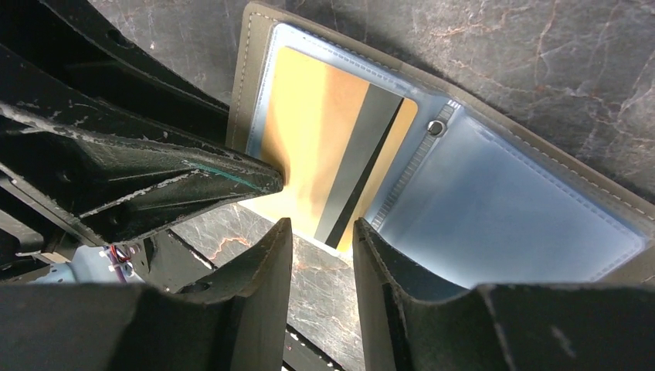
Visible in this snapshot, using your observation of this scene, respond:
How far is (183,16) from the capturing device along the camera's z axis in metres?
0.19

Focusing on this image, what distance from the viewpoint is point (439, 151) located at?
0.12m

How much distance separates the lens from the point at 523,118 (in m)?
0.11

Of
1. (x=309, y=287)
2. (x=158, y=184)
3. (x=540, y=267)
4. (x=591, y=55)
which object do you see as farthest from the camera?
(x=309, y=287)

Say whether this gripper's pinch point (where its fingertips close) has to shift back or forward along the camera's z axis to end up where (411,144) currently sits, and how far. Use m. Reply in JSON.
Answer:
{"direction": "back", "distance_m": 0.026}

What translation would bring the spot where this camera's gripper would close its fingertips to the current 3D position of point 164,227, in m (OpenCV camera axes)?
(-0.072, 0.002, 0.002)

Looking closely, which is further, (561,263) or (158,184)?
(158,184)

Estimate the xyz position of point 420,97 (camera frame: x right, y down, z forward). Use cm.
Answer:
(3.2, -3.1, 11.3)

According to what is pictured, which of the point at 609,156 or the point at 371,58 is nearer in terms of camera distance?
the point at 609,156

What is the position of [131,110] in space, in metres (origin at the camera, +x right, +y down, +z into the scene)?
(-0.083, -0.033, 0.143)

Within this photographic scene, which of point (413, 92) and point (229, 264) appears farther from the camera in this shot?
point (413, 92)

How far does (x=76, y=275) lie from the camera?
640 millimetres

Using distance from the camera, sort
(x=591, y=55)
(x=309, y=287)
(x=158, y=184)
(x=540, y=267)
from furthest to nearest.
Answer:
(x=309, y=287) > (x=158, y=184) > (x=540, y=267) > (x=591, y=55)

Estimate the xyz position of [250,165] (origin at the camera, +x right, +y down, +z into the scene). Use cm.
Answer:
(-3.2, -0.9, 14.1)

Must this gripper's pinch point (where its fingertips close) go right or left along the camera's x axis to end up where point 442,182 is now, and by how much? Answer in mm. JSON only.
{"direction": "right", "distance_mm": 45}

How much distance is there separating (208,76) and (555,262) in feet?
0.62

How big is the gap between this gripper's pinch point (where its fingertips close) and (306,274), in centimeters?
7.0

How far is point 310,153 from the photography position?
140 mm

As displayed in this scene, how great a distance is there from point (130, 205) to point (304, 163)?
0.268 feet

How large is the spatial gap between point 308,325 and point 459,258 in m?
0.13

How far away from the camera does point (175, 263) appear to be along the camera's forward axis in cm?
32.3

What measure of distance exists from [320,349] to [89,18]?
0.22 metres

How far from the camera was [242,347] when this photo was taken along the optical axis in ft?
0.20

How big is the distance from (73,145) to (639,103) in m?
0.18

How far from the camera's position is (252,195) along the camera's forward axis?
0.15 m

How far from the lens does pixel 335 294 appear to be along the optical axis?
197mm

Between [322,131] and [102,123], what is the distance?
7.7 centimetres
